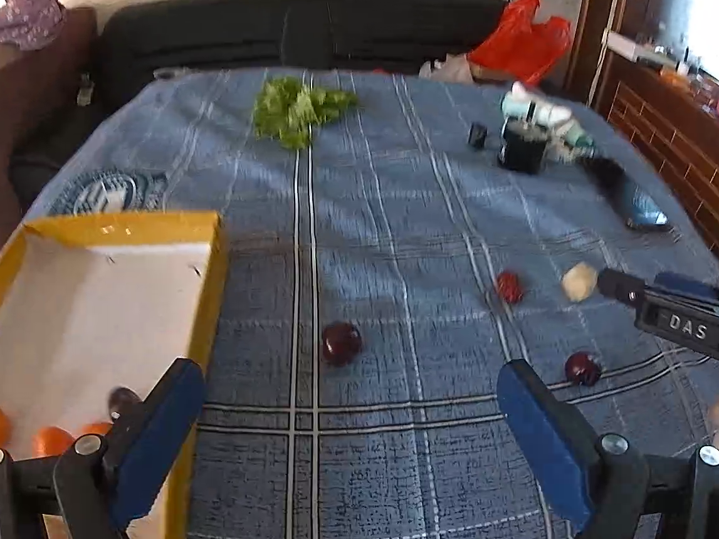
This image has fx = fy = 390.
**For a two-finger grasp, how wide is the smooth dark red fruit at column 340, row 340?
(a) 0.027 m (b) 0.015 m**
a

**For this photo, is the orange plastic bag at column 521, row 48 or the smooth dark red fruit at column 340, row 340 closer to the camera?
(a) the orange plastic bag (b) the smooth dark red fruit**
b

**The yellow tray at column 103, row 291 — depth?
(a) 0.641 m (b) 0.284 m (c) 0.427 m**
b

